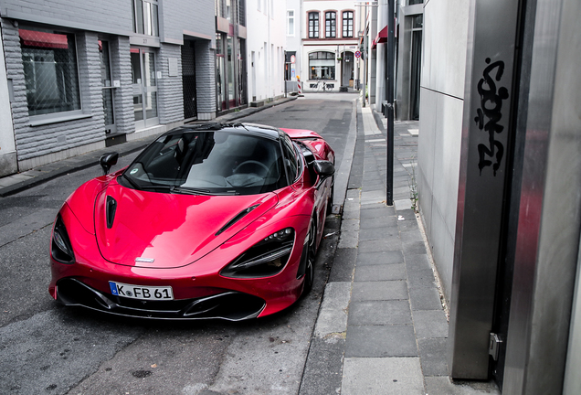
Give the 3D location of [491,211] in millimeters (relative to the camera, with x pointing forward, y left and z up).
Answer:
(2771, -1055, -74)

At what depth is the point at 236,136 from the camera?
16.7 feet

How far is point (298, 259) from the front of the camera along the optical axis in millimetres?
3926

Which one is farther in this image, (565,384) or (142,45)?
(142,45)

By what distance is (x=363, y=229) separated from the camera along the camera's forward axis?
619 centimetres

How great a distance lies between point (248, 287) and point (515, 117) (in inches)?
77.6

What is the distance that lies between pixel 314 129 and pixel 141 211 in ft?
44.7

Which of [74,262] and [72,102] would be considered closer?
[74,262]

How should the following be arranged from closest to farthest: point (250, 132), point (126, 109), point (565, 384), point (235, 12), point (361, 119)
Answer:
1. point (565, 384)
2. point (250, 132)
3. point (126, 109)
4. point (361, 119)
5. point (235, 12)

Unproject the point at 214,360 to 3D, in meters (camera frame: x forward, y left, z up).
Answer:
(3.35, 0.48, -1.03)

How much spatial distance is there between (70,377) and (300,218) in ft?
6.30

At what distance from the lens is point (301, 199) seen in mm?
4469

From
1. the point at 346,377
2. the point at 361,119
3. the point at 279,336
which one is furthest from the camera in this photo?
the point at 361,119

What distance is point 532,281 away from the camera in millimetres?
2084

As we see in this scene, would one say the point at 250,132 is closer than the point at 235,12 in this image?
Yes

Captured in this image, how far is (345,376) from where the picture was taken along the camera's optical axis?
3.13 metres

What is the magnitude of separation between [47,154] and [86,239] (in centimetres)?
769

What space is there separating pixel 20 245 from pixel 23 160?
190 inches

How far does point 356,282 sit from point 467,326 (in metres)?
1.73

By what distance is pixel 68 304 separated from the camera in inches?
146

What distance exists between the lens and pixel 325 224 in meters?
6.62

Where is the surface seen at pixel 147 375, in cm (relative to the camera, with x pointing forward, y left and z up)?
(317, 86, -106)

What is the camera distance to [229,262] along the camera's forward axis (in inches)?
139
